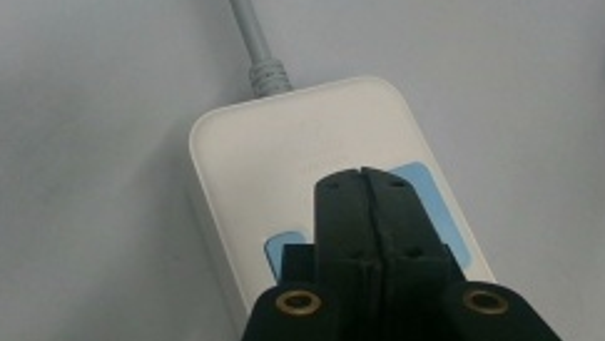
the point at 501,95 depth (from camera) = 21.8 centimetres.
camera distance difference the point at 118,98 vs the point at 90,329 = 3.0 centimetres.
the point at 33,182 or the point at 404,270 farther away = The point at 33,182.
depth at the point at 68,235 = 15.8 centimetres.
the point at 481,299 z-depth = 7.0 centimetres.
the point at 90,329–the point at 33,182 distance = 4.8 centimetres.
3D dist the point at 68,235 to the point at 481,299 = 12.7 centimetres.
